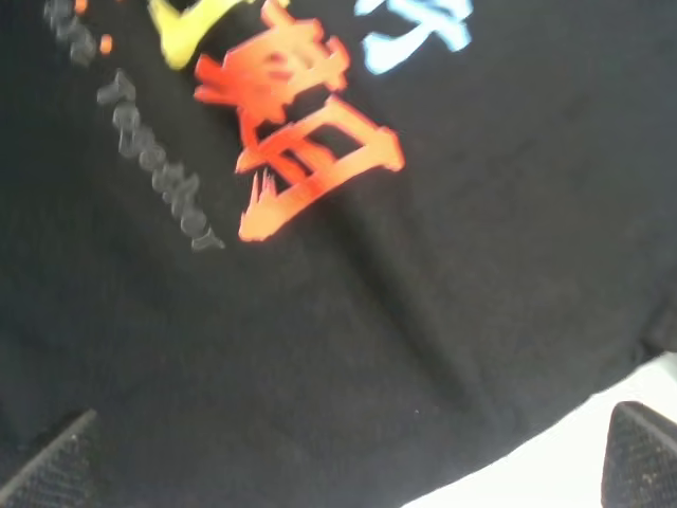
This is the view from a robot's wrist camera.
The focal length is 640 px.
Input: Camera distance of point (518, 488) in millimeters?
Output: ~233 mm
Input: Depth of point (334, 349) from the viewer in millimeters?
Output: ~224 mm
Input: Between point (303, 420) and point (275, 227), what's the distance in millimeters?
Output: ~69 mm
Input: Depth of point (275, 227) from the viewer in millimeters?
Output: ~220 mm
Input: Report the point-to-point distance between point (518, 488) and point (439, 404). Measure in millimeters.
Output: ~43 mm
